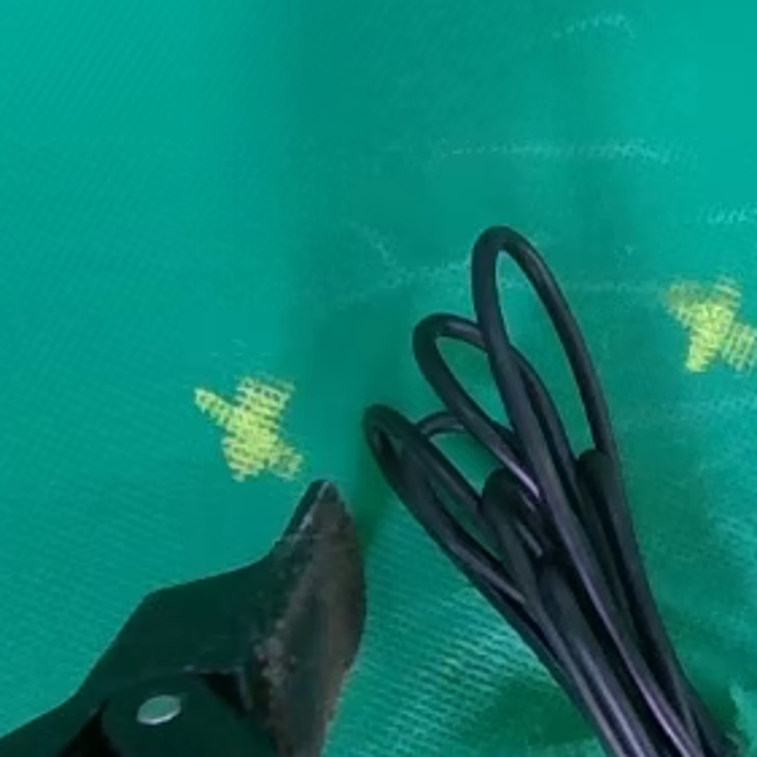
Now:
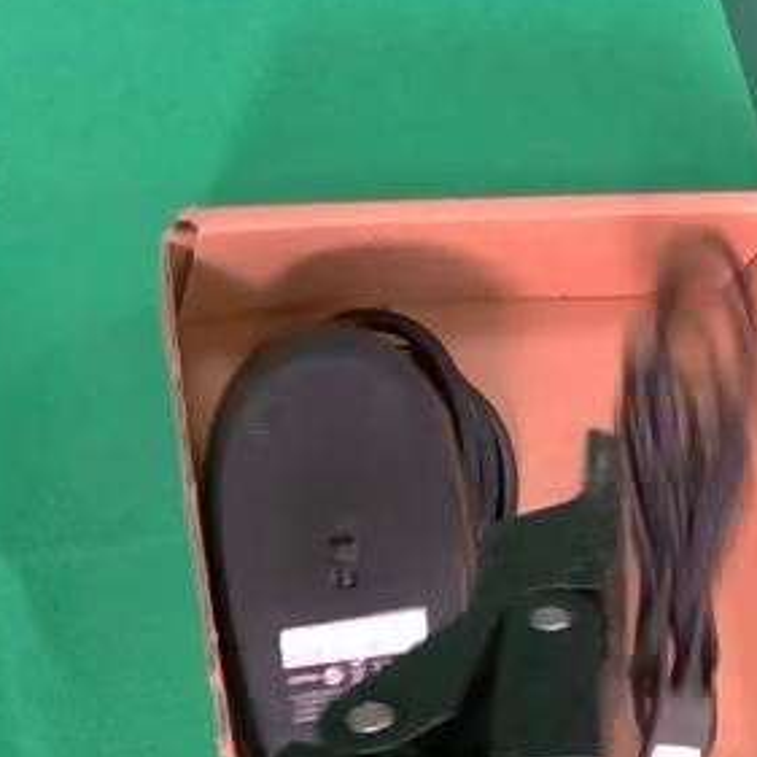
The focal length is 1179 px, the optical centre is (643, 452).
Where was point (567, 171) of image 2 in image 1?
out of view
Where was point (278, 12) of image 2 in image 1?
out of view
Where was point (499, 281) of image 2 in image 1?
out of view
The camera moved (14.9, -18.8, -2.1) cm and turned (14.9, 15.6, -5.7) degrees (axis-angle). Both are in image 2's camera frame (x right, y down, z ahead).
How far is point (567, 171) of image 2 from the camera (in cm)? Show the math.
Match in image 1: out of view, so can't triangulate
Depth by eye ≈ 38.4 cm
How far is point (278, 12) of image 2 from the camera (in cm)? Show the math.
Match in image 1: out of view, so can't triangulate
Depth by eye ≈ 35.0 cm
